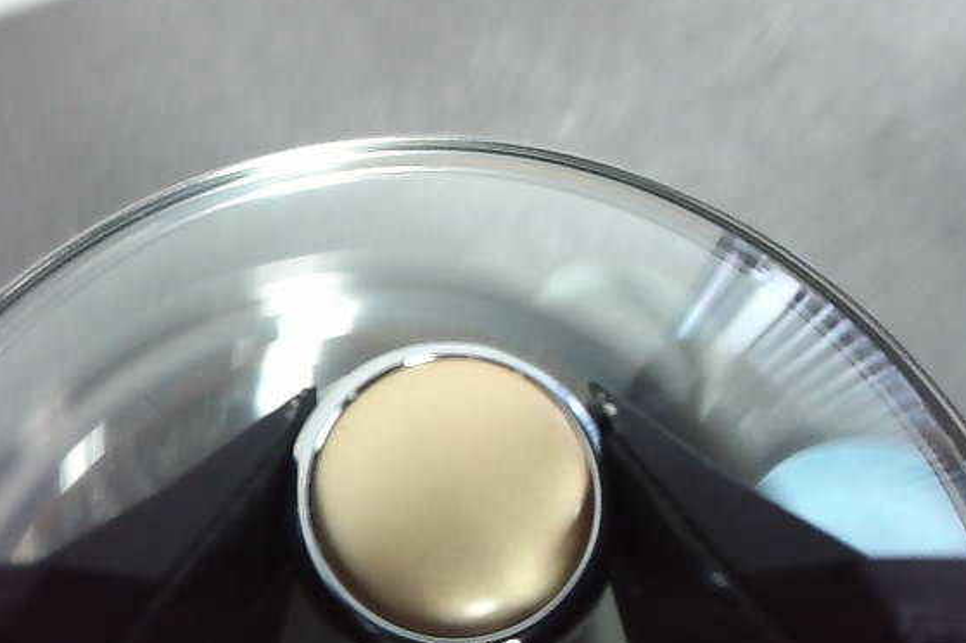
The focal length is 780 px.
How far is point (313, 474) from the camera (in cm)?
9.9
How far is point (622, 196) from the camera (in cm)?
18.5
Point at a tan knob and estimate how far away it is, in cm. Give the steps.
Location: (455, 493)
Opposite edges: (355, 399), (553, 597)
Span in the image = √((553 − 355)² + (597 − 399)²) = 280 px
Physical span ≈ 3.4 cm
Depth = focal length × physical span / span in the image = 780 × 3.4 / 280 = 9.5 cm
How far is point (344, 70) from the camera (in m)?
0.51
